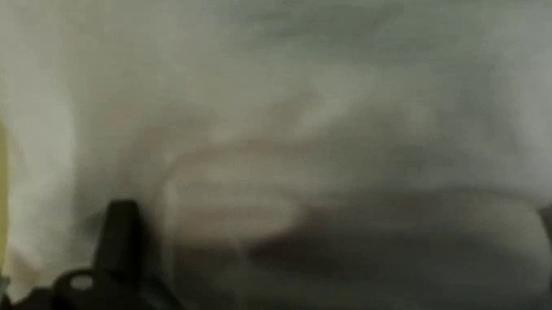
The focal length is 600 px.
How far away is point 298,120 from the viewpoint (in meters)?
0.15

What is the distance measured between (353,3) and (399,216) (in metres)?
0.06

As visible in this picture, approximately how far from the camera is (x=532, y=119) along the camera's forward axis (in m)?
0.16

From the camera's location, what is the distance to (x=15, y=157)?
0.16 m

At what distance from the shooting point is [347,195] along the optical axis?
0.15 m

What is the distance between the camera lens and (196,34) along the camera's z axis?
0.502 ft

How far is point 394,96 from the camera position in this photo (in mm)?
156

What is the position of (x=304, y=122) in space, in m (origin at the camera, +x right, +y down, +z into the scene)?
(0.007, -0.008, 0.154)

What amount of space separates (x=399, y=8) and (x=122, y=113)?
0.08 meters

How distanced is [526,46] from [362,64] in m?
0.04

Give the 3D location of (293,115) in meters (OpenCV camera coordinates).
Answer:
(0.004, -0.010, 0.155)

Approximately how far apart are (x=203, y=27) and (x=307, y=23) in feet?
0.09

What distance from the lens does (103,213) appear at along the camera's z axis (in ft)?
0.52

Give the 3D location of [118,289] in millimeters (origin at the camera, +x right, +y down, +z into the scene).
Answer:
(-29, 25, 107)

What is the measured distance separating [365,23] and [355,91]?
0.02 meters

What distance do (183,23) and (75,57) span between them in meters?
0.03

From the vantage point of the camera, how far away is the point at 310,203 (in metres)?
0.15

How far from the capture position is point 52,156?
0.513 ft
